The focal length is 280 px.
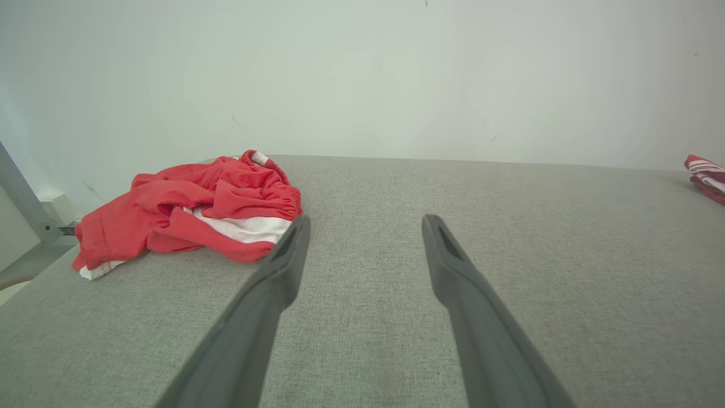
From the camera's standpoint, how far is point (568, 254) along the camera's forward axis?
10.22 inches

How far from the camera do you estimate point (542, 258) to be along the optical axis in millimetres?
254

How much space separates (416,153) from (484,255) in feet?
1.37

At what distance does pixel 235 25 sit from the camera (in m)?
0.52

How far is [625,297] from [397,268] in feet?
0.62

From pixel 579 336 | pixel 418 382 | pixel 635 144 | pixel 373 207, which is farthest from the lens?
pixel 635 144

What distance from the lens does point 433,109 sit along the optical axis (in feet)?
1.91

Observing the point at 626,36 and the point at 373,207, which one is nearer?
the point at 373,207

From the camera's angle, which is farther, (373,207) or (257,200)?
(373,207)

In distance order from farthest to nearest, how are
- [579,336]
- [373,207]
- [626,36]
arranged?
1. [626,36]
2. [373,207]
3. [579,336]

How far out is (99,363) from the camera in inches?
7.20

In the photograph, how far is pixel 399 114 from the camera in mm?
591

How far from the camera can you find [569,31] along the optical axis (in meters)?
0.50

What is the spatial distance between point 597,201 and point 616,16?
0.42 metres

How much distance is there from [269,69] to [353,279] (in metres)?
0.51

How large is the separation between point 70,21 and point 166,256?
639 mm

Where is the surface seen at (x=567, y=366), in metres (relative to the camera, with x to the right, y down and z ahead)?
(0.139, 0.102, 0.181)

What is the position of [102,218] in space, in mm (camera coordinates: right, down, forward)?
(-280, 2, 287)

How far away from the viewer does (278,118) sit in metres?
0.60

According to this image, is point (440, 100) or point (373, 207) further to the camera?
point (440, 100)

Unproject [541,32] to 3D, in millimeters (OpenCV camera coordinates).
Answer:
(337, -348, 506)

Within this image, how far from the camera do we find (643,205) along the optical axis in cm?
33.9

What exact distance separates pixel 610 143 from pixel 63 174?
1.34 meters
